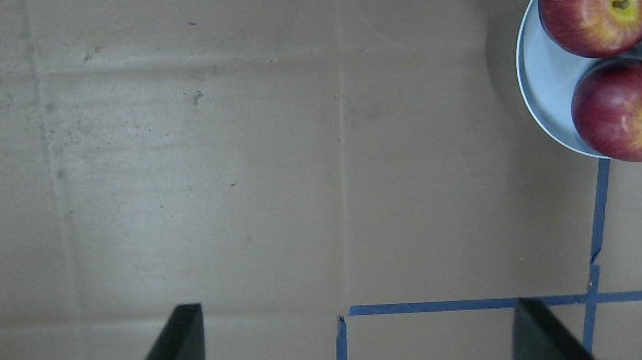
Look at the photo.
> Which way should a virtual pan shift the view, left or right, so that the apple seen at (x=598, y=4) drifts toward the centre? Answer in JSON.
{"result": "right"}
> Which word, right or left, makes 'the apple is not to the ___ of the gripper' true from the camera's view? Answer in JSON.
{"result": "left"}
> Suppose the plate seen at (x=550, y=72) gets bumped rightward in the photo. Does that move it toward the centre? Answer in JSON.
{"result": "no"}
